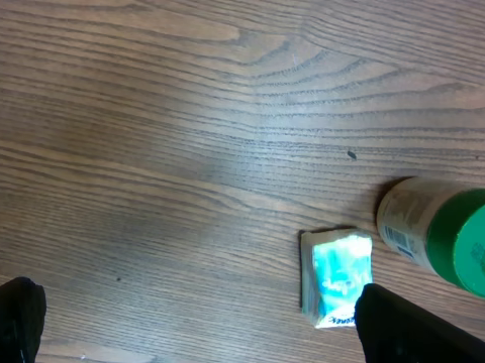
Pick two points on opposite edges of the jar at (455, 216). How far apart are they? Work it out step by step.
Actual size ≈ 6.4 cm
Endpoints: (443, 278), (462, 183)
Size in pixels = √((462 - 443)² + (278 - 183)²) = 97 px
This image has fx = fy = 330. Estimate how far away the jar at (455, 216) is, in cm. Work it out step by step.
Depth = focal length · actual size / size in pixels = 330 · 6.4 / 97 = 21.8 cm
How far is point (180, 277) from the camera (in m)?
0.279
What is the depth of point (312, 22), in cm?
25.2
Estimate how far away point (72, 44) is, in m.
0.249
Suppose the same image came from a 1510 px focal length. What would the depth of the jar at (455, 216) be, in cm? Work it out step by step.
Depth = focal length · actual size / size in pixels = 1510 · 6.4 / 97 = 99.6 cm
